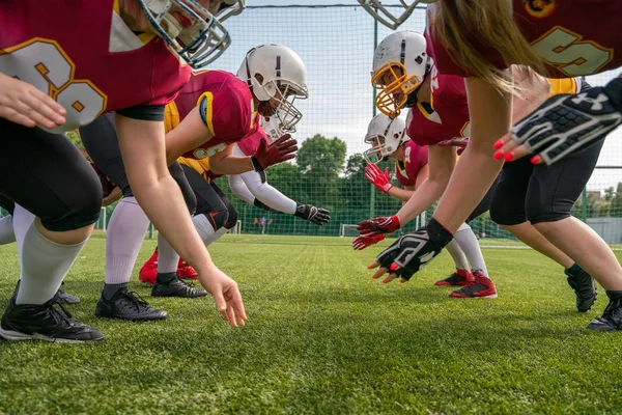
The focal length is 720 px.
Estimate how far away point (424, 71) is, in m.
2.829
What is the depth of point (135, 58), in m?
1.719
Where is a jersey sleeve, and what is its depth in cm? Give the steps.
Pixel: (226, 113)
Endpoints: (205, 91), (247, 135)
Size in pixels = √((247 − 205)² + (135 − 91)²) = 61 px
Actual size ≈ 20.4 cm
Depth = focal length × actual size / size in pixels = 720 × 20.4 / 61 = 240.8 cm
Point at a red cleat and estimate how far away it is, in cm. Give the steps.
Pixel: (477, 287)
Endpoints: (449, 295), (493, 284)
Size in pixels = √((493 − 449)² + (295 − 284)²) = 45 px
Actual size ≈ 19.2 cm
Depth = focal length × actual size / size in pixels = 720 × 19.2 / 45 = 307.2 cm
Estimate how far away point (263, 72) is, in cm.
299.9
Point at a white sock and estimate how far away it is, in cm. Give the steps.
Pixel: (124, 240)
Endpoints: (115, 283), (133, 197)
Size in pixels = √((133 − 115)² + (283 − 197)²) = 88 px
Actual size ≈ 29.3 cm
Depth = focal length × actual size / size in pixels = 720 × 29.3 / 88 = 239.7 cm
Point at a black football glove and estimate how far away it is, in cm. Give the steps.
Pixel: (415, 250)
Endpoints: (383, 267), (448, 230)
Size in pixels = √((448 − 383)² + (267 − 230)²) = 75 px
Actual size ≈ 19.8 cm
Depth = focal length × actual size / size in pixels = 720 × 19.8 / 75 = 190.1 cm
